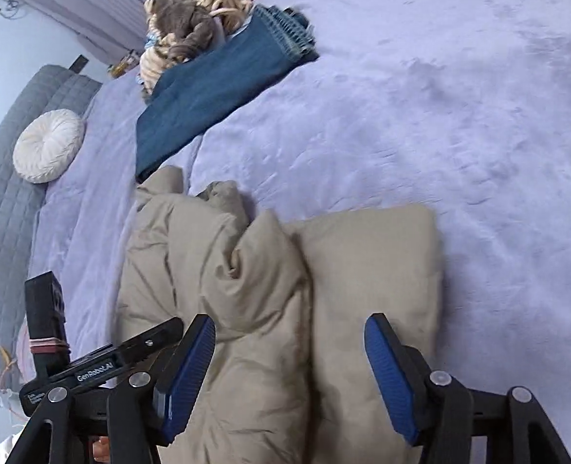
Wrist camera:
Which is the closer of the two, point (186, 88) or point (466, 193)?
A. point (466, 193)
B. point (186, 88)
A
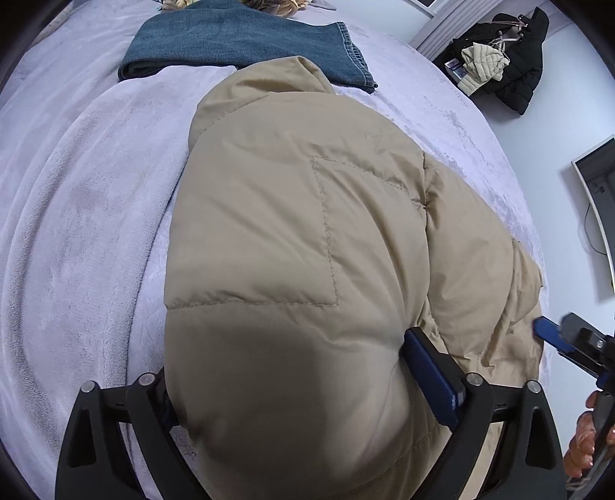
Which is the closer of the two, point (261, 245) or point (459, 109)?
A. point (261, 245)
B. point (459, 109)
A
